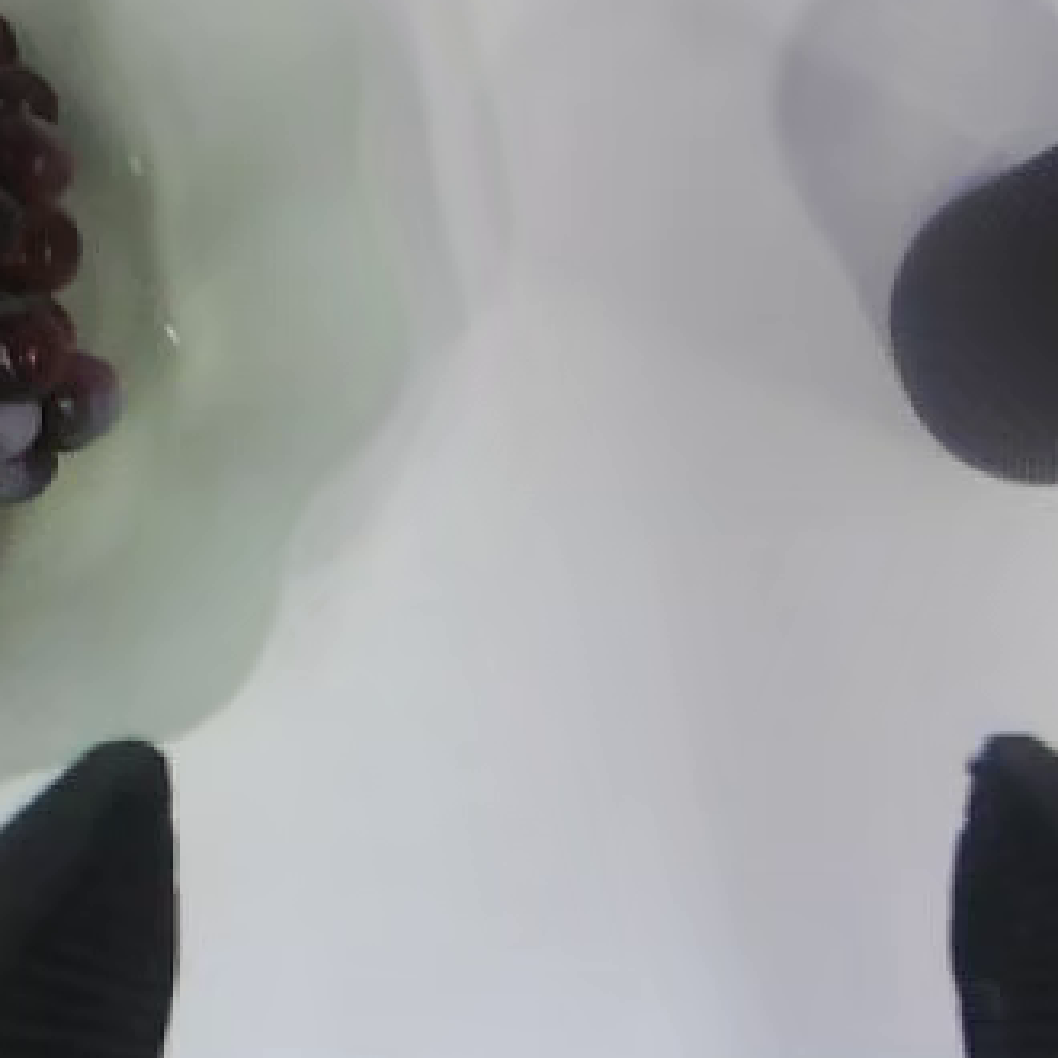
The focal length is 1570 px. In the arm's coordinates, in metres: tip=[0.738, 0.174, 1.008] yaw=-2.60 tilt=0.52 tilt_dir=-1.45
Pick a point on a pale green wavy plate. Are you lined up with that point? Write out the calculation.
Pale green wavy plate: at (286, 354)
Where the gripper would land: (310, 682)
Error right in the image ~ -0.009 m
Error up in the image ~ 0.068 m
Image right, in the arm's axes = (cos(yaw), sin(yaw)) = (cos(-2.60), sin(-2.60)) = (-0.857, -0.516)
Image up, in the arm's axes = (-sin(yaw), cos(yaw)) = (0.516, -0.857)
Move = error right * image right + error up * image up = -0.009 * (-0.857, -0.516) + 0.068 * (0.516, -0.857) = (0.043, -0.054) m
Target = tip + move = (0.738, 0.174) + (0.043, -0.054) = (0.781, 0.120) m
Length of the move = sqrt(0.043**2 + (-0.054)**2) = 0.069 m
Lined up (within 0.02 m)? 0.069 >= 0.02, so no
